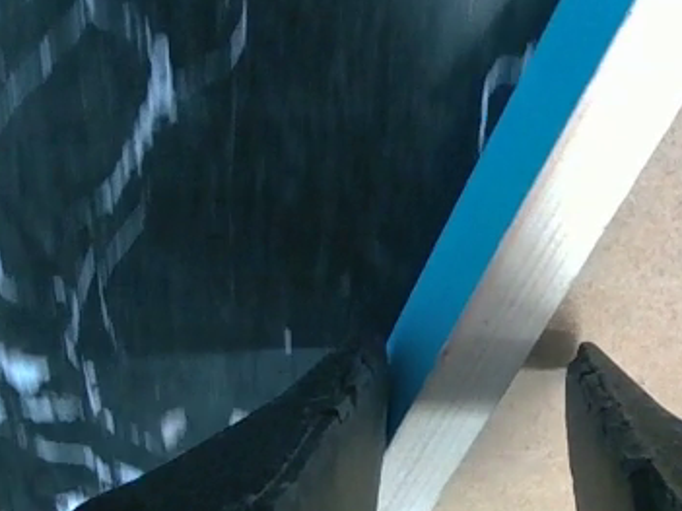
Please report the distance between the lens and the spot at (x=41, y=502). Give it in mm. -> ~175 mm
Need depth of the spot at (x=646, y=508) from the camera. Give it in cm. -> ~7.5 cm
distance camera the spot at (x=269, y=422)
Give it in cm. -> ~10.5 cm
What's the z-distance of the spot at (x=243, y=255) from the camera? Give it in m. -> ~0.143 m
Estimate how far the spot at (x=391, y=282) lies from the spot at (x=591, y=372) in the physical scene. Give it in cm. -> ~4.2 cm
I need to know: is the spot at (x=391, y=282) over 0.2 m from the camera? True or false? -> false
